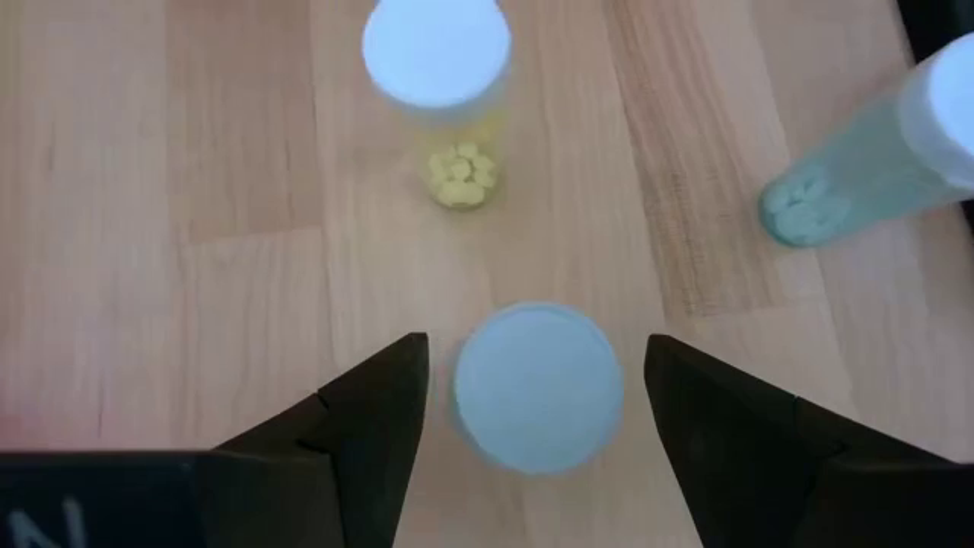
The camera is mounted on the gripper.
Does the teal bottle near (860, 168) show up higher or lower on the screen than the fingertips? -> higher
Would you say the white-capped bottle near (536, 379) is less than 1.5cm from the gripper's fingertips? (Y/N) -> N
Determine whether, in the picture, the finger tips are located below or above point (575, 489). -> above
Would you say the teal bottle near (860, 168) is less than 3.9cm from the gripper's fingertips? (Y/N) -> N
